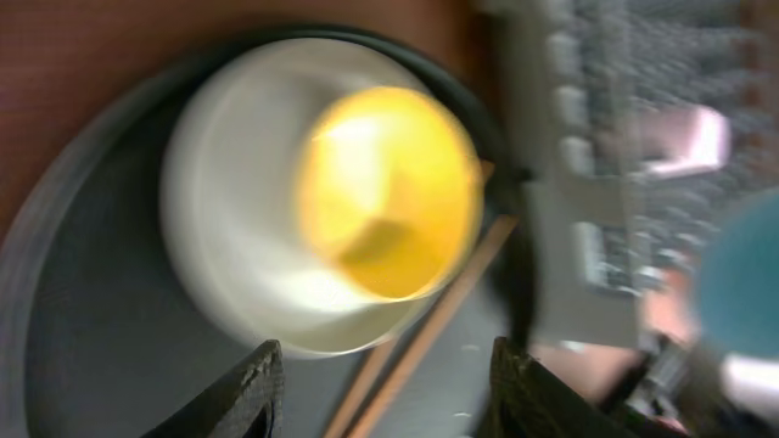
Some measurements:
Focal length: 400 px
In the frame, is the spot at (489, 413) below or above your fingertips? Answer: Below
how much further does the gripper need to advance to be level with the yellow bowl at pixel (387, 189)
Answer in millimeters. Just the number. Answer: 186
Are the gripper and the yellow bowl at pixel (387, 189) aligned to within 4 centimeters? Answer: Yes
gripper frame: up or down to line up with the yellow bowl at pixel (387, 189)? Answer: down
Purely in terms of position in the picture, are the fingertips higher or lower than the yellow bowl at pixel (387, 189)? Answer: Lower
